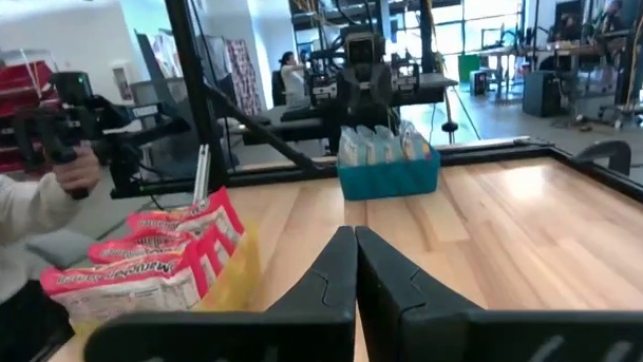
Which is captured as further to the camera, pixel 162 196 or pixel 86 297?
pixel 162 196

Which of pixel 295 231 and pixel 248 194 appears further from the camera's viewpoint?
pixel 248 194

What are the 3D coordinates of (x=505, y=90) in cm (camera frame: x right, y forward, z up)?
(263.5, 483.9, 130.1)

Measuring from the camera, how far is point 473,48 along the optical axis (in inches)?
179.31

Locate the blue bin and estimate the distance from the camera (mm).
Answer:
(390, 178), 603 mm

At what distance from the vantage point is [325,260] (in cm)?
8.0

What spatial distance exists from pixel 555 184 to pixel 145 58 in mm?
3867

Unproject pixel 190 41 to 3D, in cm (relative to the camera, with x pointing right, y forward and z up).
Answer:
(-26.2, 68.5, 27.9)

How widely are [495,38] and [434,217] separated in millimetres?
4916

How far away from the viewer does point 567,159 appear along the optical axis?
640mm

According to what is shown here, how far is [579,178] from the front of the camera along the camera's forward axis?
580 millimetres

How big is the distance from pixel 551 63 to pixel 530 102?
0.522 metres

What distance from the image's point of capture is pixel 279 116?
50.96 inches

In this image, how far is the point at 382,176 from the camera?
602 millimetres

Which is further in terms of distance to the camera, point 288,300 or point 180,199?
point 180,199

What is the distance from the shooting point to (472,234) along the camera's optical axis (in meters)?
0.457

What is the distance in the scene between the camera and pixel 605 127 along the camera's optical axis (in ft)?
11.426

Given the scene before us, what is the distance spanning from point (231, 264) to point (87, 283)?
125mm
